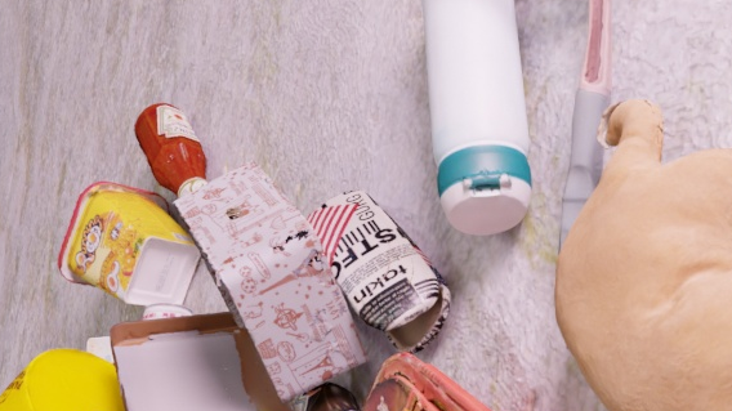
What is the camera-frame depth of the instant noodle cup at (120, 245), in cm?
123.6
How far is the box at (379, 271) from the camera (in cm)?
89.9
